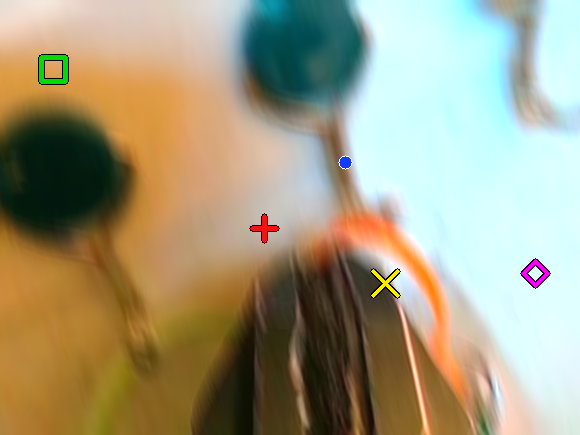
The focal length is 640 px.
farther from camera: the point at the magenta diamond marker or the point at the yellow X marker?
point at the magenta diamond marker

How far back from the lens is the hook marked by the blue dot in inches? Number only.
4.8

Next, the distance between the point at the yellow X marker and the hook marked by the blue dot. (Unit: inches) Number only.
1.4

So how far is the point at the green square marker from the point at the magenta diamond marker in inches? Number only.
4.6

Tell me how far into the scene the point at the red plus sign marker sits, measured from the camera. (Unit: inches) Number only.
4.7

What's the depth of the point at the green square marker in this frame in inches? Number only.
3.8

